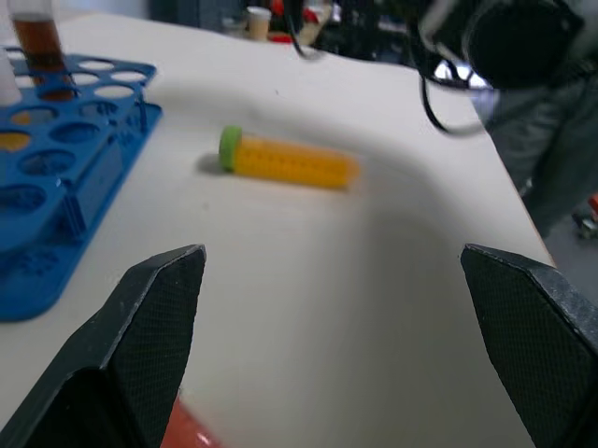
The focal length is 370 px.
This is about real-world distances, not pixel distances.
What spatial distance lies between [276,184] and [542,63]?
0.626 feet

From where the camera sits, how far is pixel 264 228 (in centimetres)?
25.5

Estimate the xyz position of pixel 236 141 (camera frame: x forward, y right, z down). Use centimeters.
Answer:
(29.0, -5.0, -6.6)

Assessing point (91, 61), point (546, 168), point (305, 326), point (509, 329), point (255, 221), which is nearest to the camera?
point (509, 329)

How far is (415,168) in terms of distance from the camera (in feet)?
1.14

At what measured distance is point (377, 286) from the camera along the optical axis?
0.741 ft

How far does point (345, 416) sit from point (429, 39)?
0.24 metres

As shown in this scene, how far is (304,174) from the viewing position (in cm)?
30.1

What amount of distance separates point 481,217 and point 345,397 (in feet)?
0.67

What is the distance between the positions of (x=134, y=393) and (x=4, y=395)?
0.460ft

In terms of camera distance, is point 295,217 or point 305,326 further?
point 295,217

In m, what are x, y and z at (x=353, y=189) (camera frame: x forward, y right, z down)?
(0.306, 0.043, -0.030)

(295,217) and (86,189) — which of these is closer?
(86,189)

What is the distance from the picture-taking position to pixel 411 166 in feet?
1.15

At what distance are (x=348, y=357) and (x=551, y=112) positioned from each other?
0.90 meters

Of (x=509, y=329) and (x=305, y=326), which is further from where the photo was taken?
(x=305, y=326)

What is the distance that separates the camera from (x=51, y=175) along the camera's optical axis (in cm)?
21.1

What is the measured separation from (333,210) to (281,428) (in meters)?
0.16

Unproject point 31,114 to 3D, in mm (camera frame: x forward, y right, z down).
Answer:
(251, -185, -77)

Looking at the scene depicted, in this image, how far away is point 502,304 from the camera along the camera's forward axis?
8.0 centimetres

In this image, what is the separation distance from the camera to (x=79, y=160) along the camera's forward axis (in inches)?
8.54

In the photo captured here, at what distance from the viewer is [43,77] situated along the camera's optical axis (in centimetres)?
29.3

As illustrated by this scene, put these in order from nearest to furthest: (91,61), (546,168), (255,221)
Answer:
(255,221)
(91,61)
(546,168)
